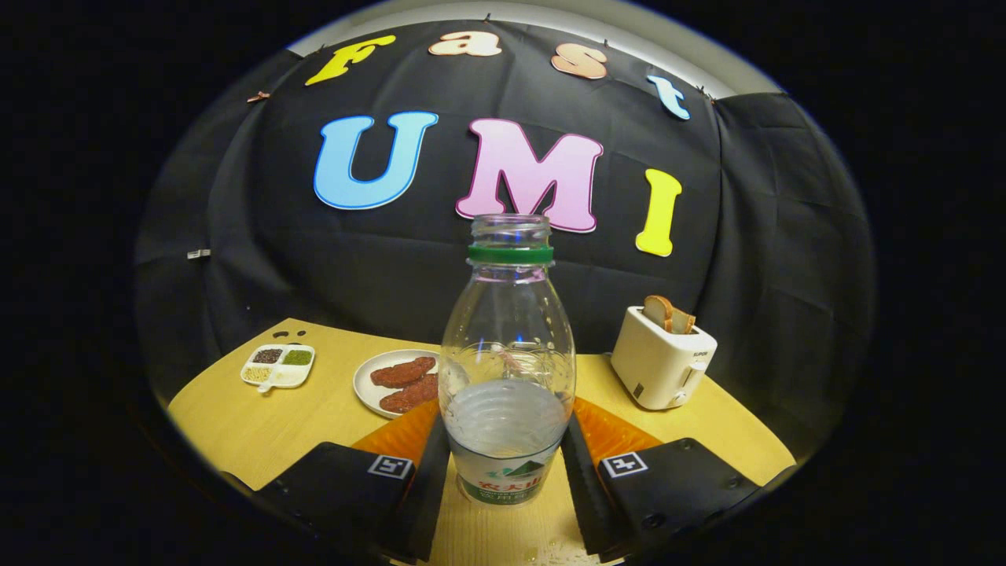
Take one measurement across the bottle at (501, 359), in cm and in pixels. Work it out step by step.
True span: about 5.3 cm
Edge pixels: (440, 359), (574, 359)
Apparent span = 574 - 440 = 134 px
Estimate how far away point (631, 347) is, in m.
0.455
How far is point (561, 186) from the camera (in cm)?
56.6
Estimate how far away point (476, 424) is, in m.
0.088
